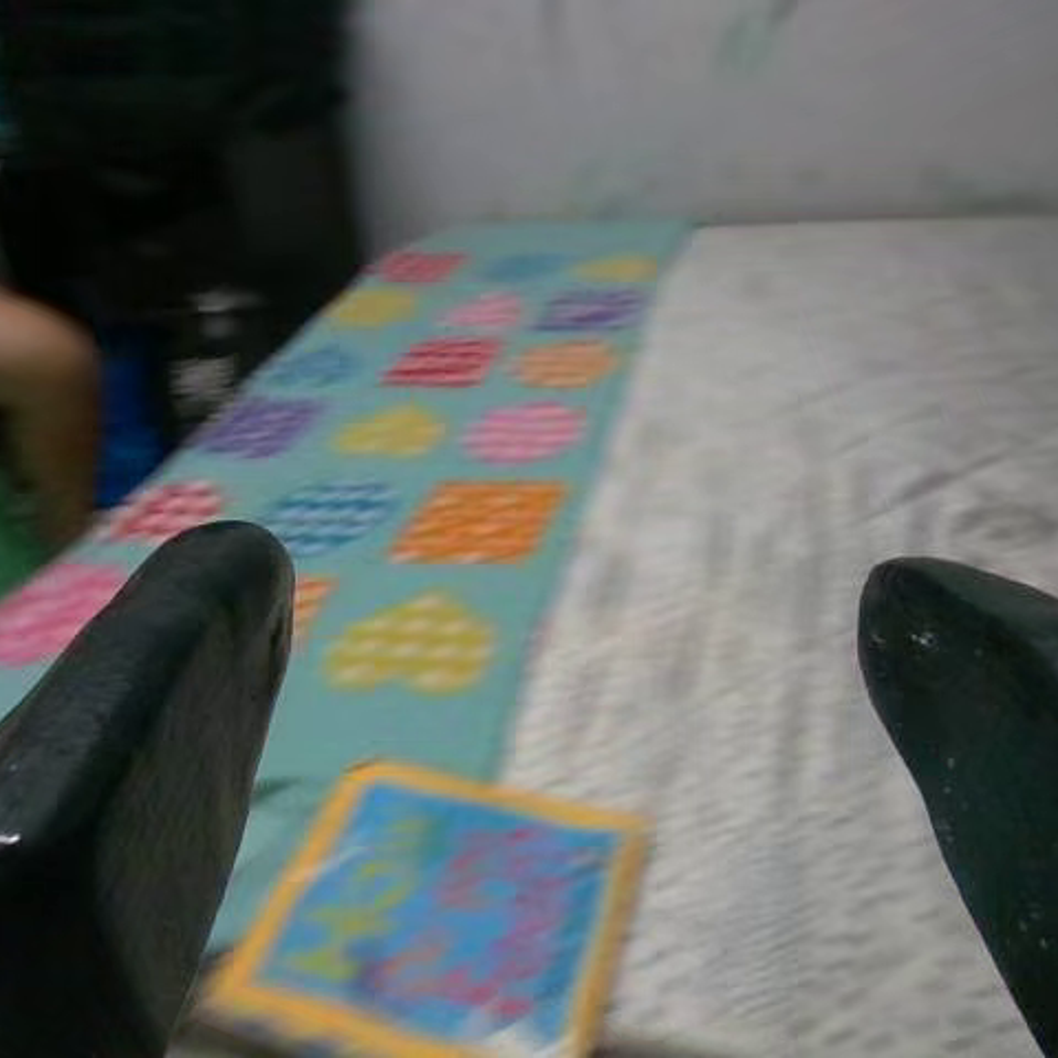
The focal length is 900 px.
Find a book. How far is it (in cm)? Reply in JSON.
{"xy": [452, 942], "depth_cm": 45.3}
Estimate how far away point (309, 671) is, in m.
0.655
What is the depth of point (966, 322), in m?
1.030
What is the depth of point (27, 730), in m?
0.062
